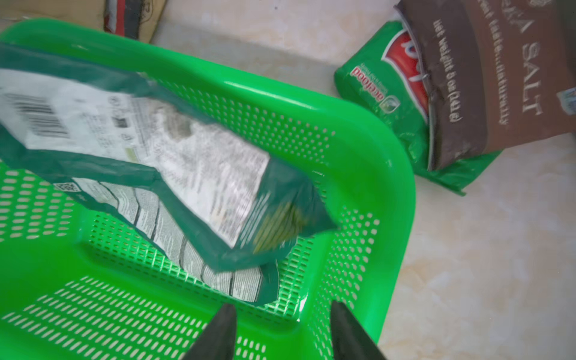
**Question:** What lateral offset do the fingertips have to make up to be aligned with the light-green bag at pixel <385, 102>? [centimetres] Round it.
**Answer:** right 10

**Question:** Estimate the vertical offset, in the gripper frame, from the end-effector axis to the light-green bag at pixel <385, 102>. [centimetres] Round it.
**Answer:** up 7

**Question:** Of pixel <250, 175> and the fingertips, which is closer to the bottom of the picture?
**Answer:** the fingertips

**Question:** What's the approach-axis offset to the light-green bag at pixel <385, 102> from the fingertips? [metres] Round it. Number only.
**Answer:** 0.16

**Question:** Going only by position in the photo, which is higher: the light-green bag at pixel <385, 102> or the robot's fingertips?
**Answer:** the light-green bag at pixel <385, 102>

